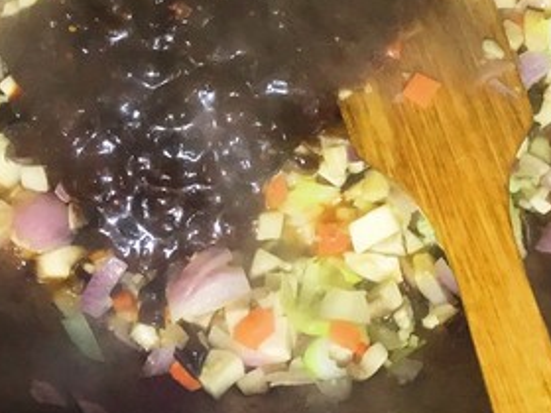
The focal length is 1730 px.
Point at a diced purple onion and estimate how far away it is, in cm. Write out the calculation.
Position in the image: (205, 286)
Endpoints: (168, 303), (241, 268)
Span in the image = sqrt((241 - 168)**2 + (303 - 268)**2) = 81 px
Actual span ~ 2.5 cm
Depth = focal length * actual span / span in the image = 1730 * 2.5 / 81 = 53.4 cm
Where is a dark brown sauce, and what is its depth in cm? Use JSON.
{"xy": [215, 44], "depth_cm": 52.5}
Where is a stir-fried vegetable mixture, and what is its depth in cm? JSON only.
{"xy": [323, 203], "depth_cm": 55.0}
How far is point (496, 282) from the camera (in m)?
0.507
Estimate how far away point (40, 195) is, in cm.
53.9
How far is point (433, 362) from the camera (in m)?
0.548
